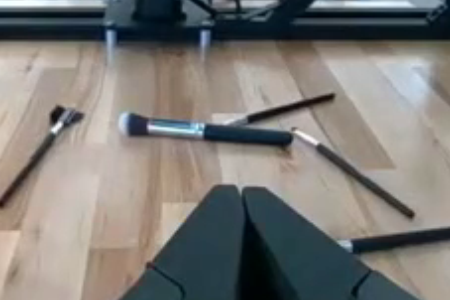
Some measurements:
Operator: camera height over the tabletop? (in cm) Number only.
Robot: 23.9
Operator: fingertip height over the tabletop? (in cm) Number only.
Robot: 17.6
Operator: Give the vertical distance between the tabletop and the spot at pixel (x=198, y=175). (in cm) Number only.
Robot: 0.0
